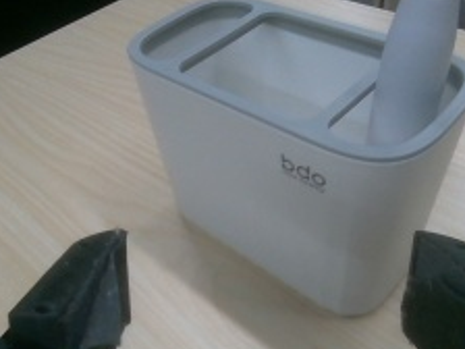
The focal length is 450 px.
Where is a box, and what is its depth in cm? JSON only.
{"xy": [285, 175], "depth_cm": 18.0}
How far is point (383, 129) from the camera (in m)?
0.174
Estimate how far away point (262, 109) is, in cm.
16.9
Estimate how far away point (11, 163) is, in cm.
34.9
